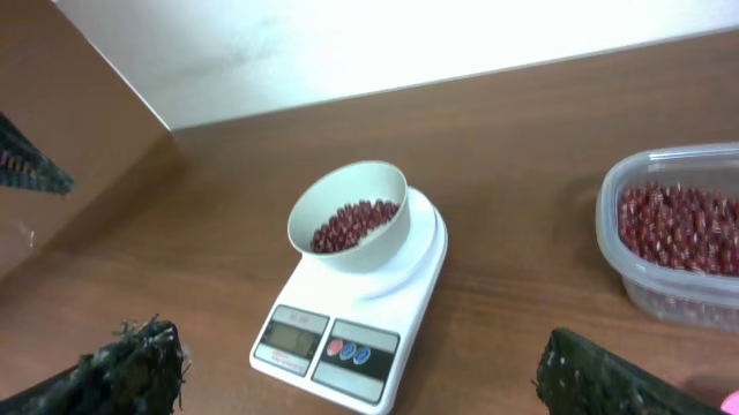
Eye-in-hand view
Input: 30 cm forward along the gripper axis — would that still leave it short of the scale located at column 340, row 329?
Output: Nope
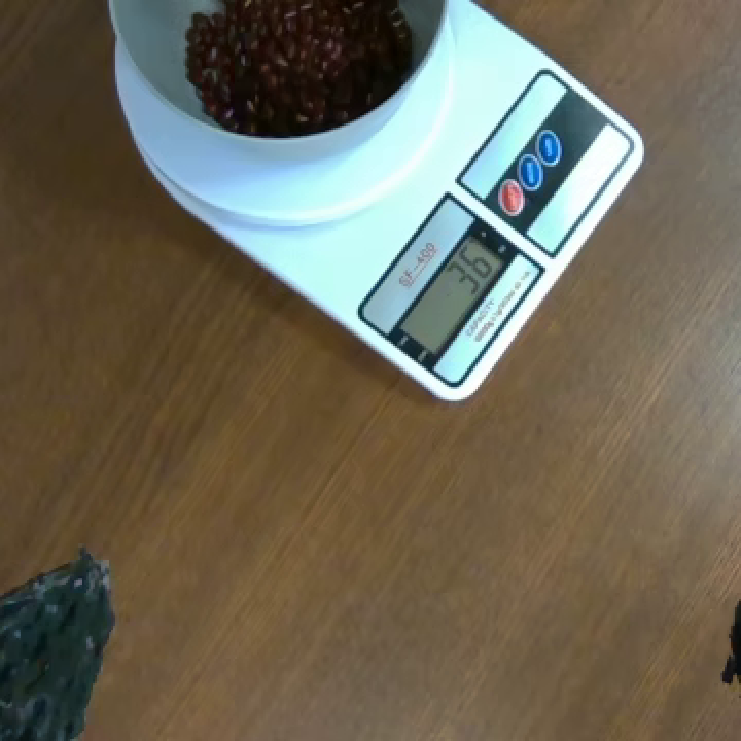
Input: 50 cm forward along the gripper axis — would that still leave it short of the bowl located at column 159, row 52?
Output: Nope
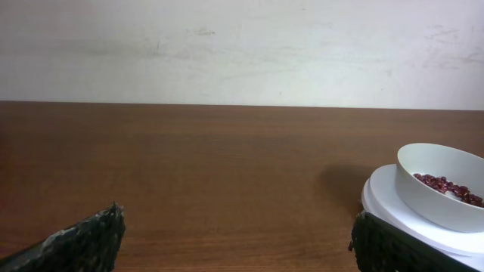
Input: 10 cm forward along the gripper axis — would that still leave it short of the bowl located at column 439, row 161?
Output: Yep
